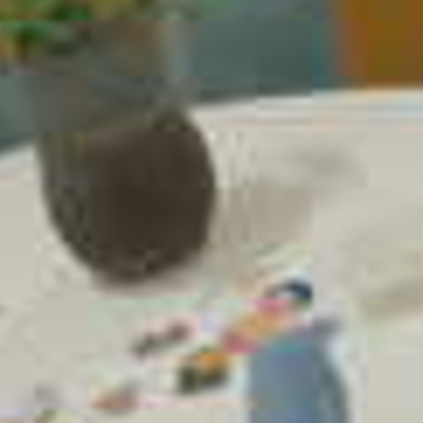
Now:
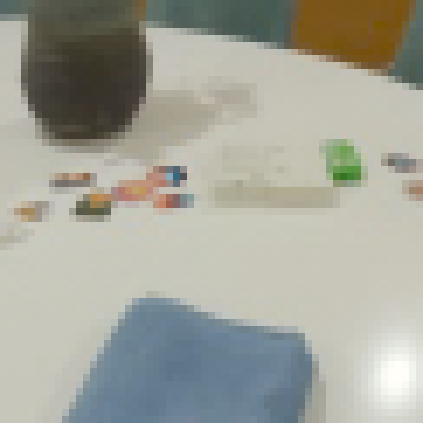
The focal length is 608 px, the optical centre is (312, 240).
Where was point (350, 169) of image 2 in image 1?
out of view
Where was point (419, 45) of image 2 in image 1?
out of view
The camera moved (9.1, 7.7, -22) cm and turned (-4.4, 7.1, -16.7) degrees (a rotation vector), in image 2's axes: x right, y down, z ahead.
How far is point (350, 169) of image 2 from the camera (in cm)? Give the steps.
Match in image 1: out of view, so can't triangulate
Estimated depth: about 81.7 cm
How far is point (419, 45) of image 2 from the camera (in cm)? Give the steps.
Match in image 1: out of view, so can't triangulate
Estimated depth: about 151.1 cm
